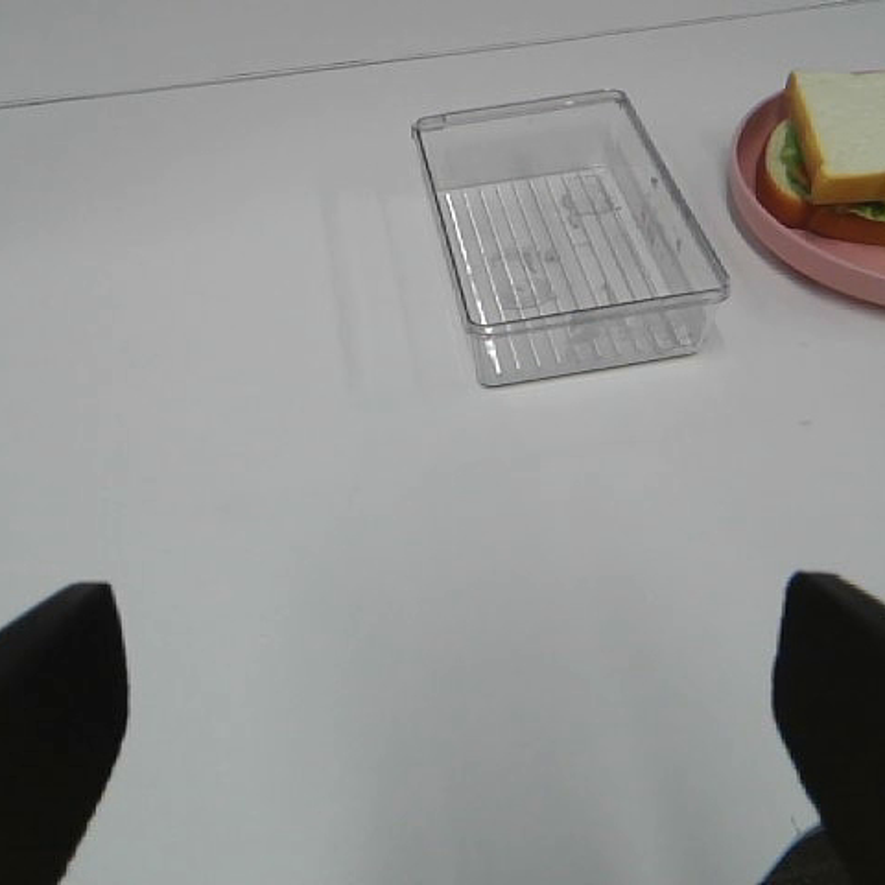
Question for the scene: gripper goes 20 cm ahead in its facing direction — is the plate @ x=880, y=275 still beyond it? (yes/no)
Yes.
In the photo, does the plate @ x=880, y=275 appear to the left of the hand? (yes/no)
No.
